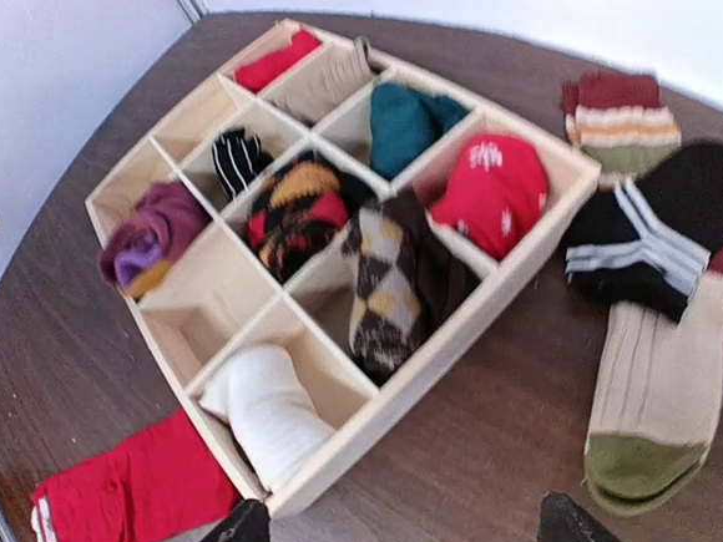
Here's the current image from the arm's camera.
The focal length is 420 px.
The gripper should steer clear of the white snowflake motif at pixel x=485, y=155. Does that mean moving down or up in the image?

Down.

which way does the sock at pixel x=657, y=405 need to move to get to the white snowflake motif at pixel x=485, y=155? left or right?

Left.

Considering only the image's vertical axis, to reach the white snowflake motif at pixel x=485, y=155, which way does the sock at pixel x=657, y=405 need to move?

Up.

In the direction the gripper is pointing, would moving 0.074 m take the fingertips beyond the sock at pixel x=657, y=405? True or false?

False.

